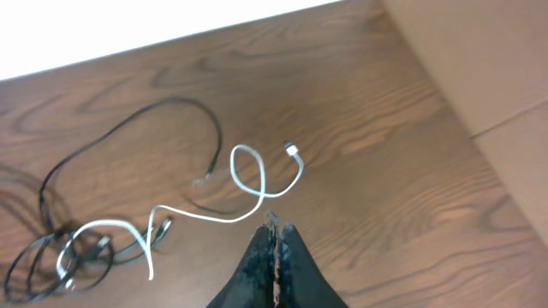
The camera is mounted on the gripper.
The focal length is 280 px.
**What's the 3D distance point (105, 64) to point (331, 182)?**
485 mm

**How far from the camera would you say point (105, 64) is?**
533 mm

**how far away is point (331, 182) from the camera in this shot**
495 mm

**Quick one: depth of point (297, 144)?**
515 mm

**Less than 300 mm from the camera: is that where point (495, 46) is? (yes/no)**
No

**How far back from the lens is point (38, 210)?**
432 mm

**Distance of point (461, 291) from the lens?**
452 mm

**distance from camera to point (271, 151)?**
504 mm

